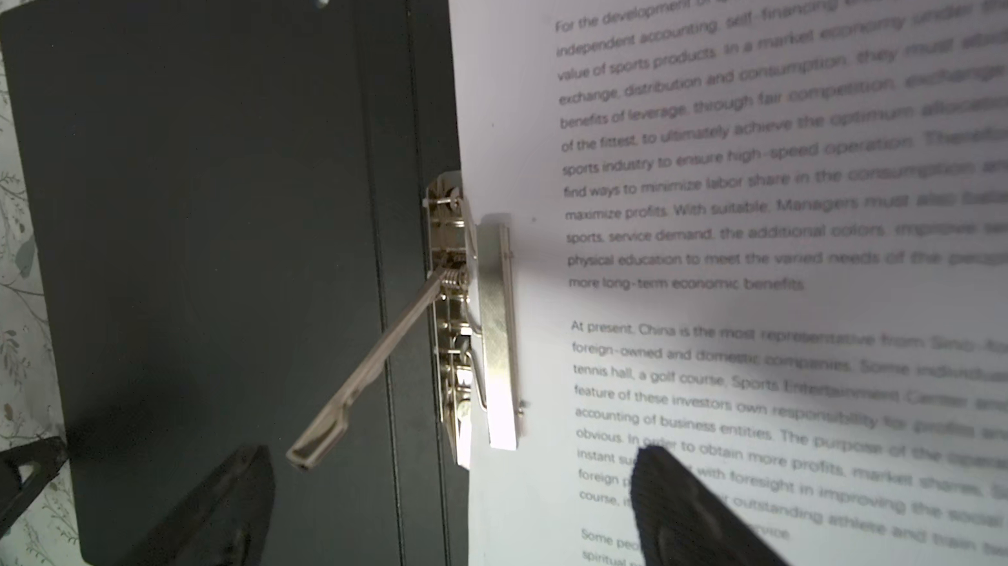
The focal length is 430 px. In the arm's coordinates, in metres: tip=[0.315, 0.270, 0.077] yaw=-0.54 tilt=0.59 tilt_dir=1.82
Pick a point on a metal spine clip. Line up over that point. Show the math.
Metal spine clip: pixel (482, 317)
Going straight down, the gripper lands at: (521, 373)
Offset right in the image ~ -0.013 m
Offset up in the image ~ 0.016 m
Image right, in the arm's axes = (cos(yaw), sin(yaw)) = (cos(-0.54), sin(-0.54)) = (0.858, -0.514)
Image up, in the arm's axes = (-sin(yaw), cos(yaw)) = (0.514, 0.858)
Move = offset right * image right + offset up * image up = -0.013 * (0.858, -0.514) + 0.016 * (0.514, 0.858) = (-0.003, 0.020) m
New position = tip + move = (0.315, 0.270) + (-0.003, 0.020) = (0.312, 0.290) m
Distance to move = sqrt((-0.003)**2 + 0.020**2) = 0.02022 m
Lined up to begin with (within 0.02 m)? 0.02022 >= 0.02, so no
